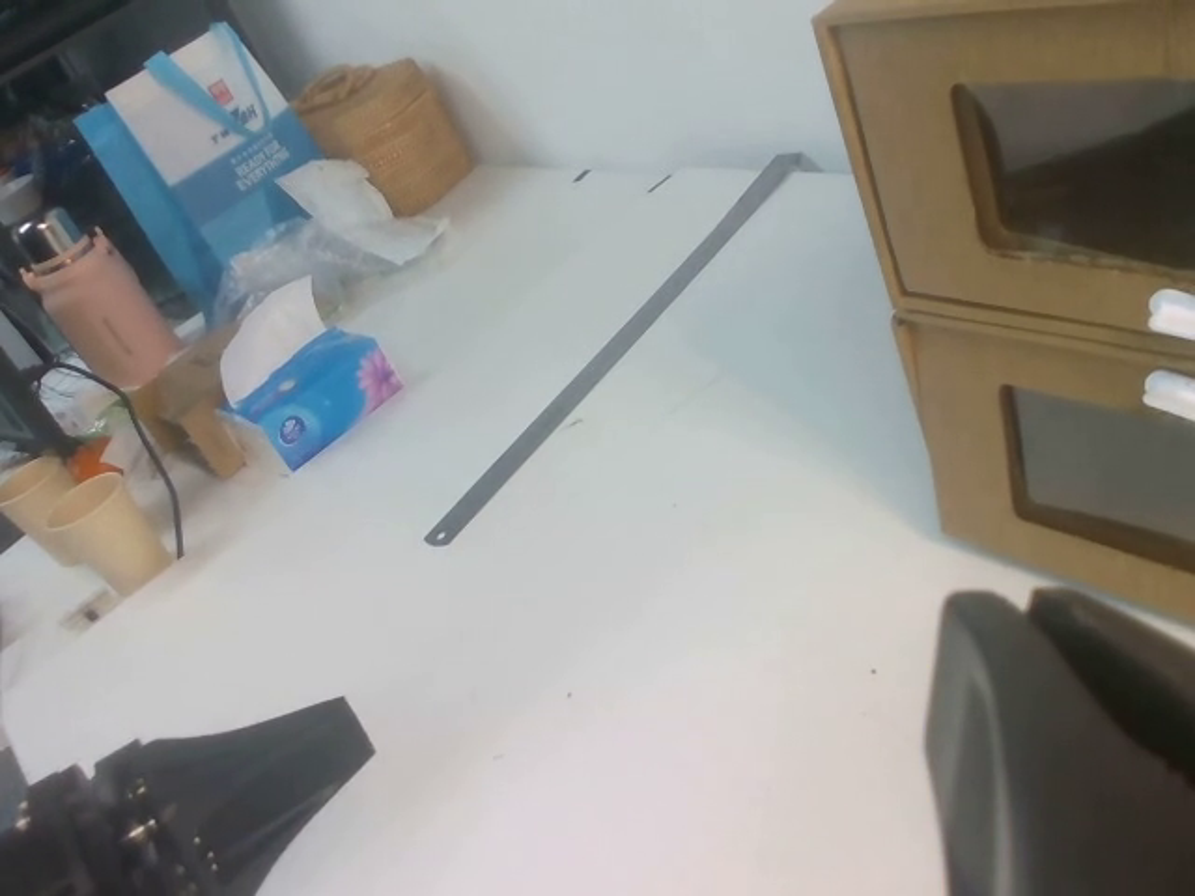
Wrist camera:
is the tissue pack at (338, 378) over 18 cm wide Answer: no
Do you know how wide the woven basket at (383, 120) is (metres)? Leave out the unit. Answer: 0.137
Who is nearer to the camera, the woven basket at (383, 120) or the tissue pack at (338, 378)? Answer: tissue pack
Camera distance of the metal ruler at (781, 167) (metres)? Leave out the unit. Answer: 1.083
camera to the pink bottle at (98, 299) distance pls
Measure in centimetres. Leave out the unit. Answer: 130.4
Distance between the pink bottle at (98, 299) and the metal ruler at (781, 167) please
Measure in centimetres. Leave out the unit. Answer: 78.3
